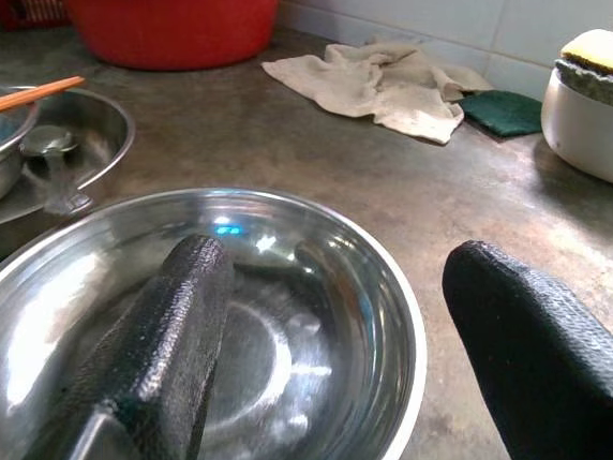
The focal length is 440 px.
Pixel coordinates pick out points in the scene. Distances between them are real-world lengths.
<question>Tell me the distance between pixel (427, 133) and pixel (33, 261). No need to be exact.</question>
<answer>29 cm</answer>
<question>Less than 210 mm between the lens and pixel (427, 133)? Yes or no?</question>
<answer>no</answer>
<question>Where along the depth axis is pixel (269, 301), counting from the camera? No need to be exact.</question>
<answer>19 cm</answer>
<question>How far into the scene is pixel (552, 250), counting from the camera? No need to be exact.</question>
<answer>24 cm</answer>
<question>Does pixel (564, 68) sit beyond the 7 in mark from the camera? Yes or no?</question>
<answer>yes</answer>
